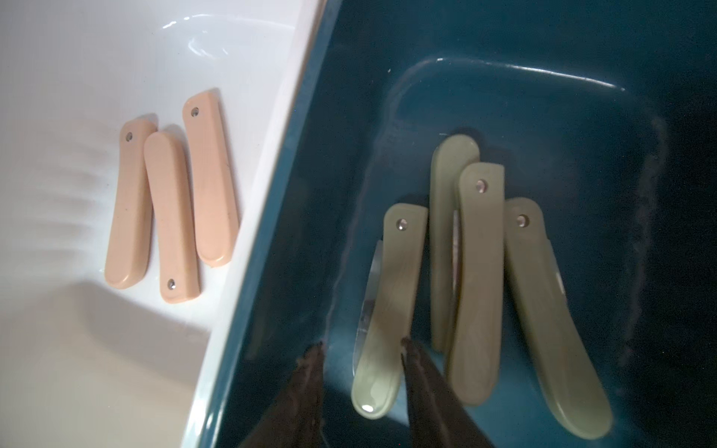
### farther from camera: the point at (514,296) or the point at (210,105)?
the point at (210,105)

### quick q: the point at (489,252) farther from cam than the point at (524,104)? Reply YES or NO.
NO

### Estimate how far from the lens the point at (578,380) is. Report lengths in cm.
about 11.0 centimeters

